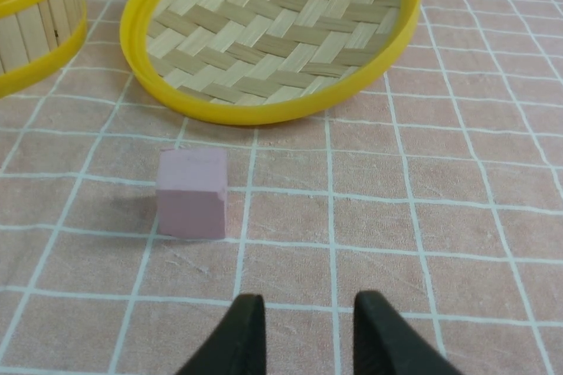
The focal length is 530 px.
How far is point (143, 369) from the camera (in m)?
0.227
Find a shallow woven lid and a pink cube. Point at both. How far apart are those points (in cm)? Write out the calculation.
Shallow woven lid: pixel (261, 36), depth ≈ 41.3 cm
Pink cube: pixel (193, 176), depth ≈ 26.5 cm
Offset across the image ≈ 11.6 cm
Depth offset = 41.3 - 26.5 = 14.8 cm
Total distance = sqrt(offset across the image^2 + depth offset^2) = sqrt(11.6^2 + 14.8^2) = 18.8 cm
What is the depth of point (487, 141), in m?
0.361
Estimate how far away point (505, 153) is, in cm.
35.3
